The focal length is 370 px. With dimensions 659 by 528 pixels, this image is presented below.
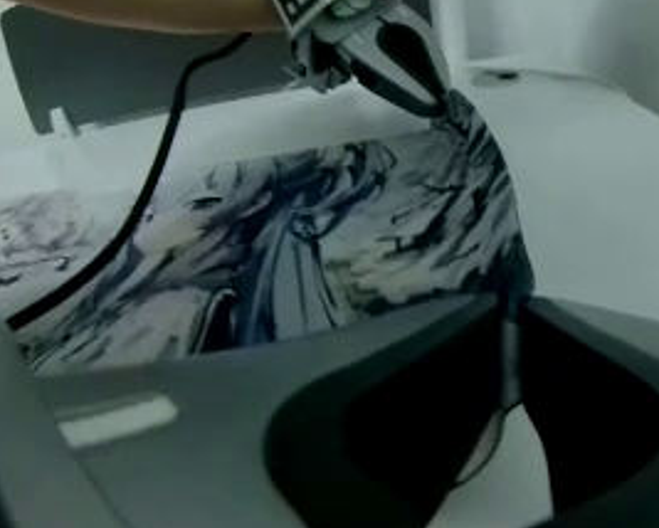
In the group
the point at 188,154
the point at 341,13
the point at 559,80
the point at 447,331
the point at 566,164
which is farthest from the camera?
the point at 188,154

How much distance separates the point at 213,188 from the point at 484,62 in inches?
15.86

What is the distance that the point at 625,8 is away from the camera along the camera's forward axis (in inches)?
11.06

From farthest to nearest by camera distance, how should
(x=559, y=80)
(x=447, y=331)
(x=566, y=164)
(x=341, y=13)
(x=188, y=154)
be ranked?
1. (x=188, y=154)
2. (x=559, y=80)
3. (x=341, y=13)
4. (x=566, y=164)
5. (x=447, y=331)

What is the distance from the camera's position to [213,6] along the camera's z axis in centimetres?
29.5

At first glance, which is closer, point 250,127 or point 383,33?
point 383,33

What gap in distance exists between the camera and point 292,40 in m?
0.307

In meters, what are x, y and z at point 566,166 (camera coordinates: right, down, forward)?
(0.171, -0.064, 0.234)

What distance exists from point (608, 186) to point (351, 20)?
0.827ft

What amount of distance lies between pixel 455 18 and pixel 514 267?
46.1 cm

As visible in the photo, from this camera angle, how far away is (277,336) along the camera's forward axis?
21.6 cm

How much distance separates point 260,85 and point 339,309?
493 mm

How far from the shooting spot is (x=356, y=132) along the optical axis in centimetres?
38.7

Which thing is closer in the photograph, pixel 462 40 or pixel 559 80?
pixel 559 80

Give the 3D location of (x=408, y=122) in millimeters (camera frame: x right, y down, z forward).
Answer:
(75, -144, 370)

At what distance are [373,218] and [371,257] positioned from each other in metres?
0.038

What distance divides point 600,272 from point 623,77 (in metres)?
0.374

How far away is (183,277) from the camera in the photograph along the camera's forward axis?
0.272 metres

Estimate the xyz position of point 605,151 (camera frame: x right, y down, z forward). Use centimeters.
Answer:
(20.8, -7.6, 22.7)

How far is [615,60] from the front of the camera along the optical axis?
13.45 inches

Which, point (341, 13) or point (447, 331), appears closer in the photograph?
point (447, 331)

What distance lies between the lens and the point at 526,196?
0.228 m

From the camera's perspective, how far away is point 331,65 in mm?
328
